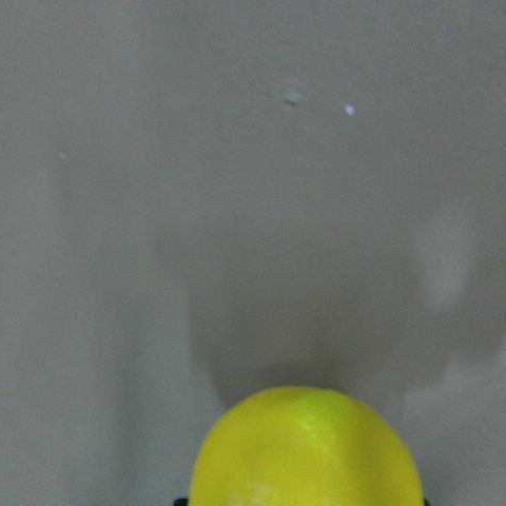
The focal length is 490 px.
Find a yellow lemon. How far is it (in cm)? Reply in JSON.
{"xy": [307, 448], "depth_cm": 12.5}
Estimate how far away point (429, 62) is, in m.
0.128
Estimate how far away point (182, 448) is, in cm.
18.5
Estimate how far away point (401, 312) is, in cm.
15.4
